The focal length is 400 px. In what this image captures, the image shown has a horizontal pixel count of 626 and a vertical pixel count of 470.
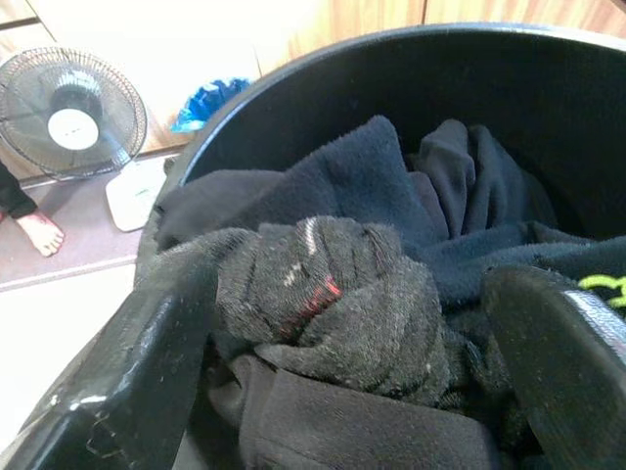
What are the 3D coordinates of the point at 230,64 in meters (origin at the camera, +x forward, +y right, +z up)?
(1.075, -0.240, 0.470)

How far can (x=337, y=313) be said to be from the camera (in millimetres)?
111

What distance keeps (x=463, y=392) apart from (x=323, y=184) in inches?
4.15

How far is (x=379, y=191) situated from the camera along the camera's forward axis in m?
0.202

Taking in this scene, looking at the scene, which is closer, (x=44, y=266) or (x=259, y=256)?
(x=259, y=256)

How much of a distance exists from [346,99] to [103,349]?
0.243m

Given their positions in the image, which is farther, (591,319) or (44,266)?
(44,266)

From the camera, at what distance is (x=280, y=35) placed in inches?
40.28

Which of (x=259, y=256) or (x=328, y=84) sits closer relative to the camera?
(x=259, y=256)

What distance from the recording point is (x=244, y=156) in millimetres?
240

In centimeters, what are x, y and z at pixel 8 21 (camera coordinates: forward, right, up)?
(90.0, -71.2, 49.4)

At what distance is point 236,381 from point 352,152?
0.117 metres

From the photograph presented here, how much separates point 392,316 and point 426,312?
0.42 inches

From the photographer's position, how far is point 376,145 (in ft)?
0.648

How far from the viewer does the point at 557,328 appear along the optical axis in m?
0.075

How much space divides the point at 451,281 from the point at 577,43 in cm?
16.9

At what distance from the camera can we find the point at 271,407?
0.112 meters

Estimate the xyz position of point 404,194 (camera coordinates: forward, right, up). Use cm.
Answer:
(20.8, 4.6, 2.2)

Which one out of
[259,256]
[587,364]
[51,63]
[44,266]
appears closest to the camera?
[587,364]

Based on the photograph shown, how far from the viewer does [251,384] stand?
12.0 cm

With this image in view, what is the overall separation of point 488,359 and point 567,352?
0.044m

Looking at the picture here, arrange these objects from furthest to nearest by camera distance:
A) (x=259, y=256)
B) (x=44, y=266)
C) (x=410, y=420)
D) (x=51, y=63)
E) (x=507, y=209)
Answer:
1. (x=44, y=266)
2. (x=51, y=63)
3. (x=507, y=209)
4. (x=259, y=256)
5. (x=410, y=420)

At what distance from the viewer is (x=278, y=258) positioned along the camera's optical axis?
0.126m
